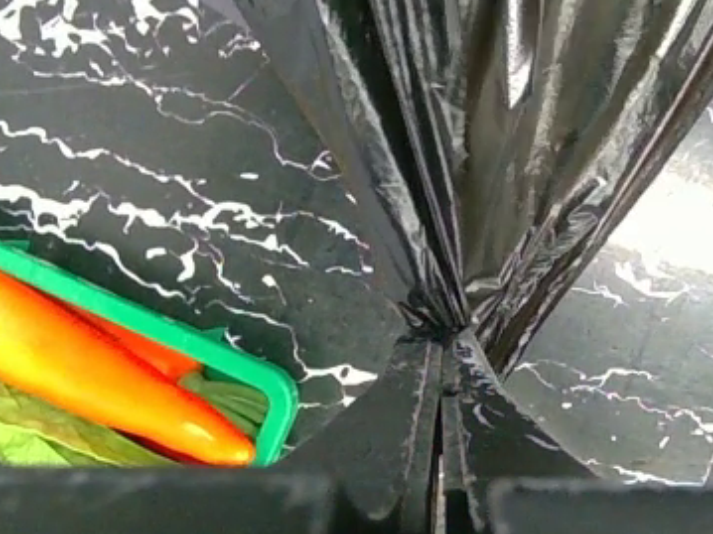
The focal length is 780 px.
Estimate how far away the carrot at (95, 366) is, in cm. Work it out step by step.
Physical size ≈ 3.7 cm
Edge pixels: (71, 411), (111, 340)
Size in pixels = √((111 − 71)² + (411 − 340)²) = 81 px
Depth = focal length × physical size ÷ size in pixels = 780 × 3.7 ÷ 81 = 35.6 cm
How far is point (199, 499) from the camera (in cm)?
3.5
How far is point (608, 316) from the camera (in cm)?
41.4
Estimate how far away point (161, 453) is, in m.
0.377
